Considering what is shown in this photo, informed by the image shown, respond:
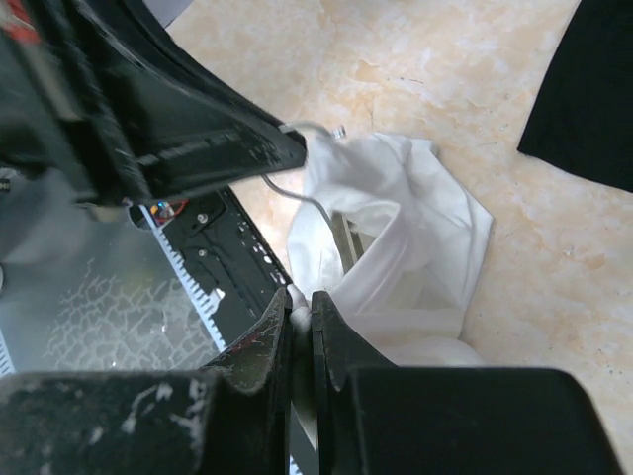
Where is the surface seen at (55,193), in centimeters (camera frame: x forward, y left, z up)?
(66.8, 45.4, 8.3)

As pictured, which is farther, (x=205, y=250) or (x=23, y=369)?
(x=23, y=369)

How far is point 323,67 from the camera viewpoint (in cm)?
53.7

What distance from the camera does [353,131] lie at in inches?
19.93

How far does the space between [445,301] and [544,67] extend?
292 millimetres

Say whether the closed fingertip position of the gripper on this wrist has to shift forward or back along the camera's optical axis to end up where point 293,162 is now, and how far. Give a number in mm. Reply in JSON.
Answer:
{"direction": "forward", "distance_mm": 50}

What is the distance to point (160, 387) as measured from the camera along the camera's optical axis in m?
0.033

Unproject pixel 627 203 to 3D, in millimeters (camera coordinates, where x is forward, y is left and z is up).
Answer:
(393, -319, 38)

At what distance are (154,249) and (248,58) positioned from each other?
32.0cm

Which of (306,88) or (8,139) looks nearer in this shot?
(8,139)

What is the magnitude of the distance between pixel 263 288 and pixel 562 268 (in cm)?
34.7

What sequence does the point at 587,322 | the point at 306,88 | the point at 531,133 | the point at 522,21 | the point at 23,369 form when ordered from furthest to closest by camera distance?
the point at 23,369
the point at 306,88
the point at 522,21
the point at 531,133
the point at 587,322

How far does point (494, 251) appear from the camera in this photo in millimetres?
428

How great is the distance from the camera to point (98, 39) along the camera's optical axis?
0.149 m

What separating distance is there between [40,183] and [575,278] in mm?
828

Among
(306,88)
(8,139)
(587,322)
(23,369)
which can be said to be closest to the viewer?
(8,139)

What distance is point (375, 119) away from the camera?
19.65 inches

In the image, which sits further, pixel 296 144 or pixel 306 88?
pixel 306 88

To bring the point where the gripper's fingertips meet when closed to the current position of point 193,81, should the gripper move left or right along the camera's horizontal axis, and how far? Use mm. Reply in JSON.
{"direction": "left", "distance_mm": 51}

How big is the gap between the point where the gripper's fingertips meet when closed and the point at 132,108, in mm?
113

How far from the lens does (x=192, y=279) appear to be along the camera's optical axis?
0.545 m

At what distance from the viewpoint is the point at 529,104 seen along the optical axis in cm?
43.9

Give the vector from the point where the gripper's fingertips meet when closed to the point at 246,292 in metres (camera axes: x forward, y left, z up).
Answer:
(0.368, 0.089, -0.049)

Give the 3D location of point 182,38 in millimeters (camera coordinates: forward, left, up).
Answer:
(635, 222, 335)

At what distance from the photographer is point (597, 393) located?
376 millimetres

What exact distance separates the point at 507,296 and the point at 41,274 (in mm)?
710

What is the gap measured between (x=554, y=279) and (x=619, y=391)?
0.388ft
